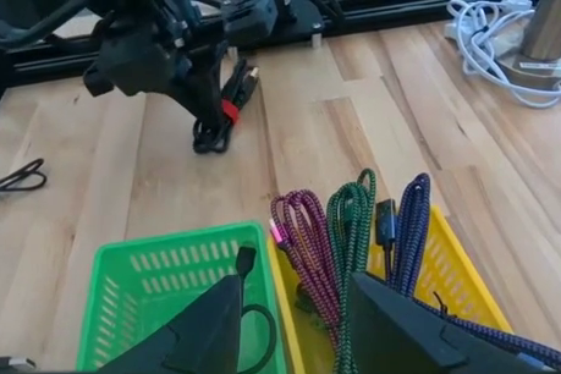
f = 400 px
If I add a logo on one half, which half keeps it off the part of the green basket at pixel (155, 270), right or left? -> Right
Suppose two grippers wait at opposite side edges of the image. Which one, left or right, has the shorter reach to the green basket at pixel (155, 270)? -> Left
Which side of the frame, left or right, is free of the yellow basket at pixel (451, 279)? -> Left
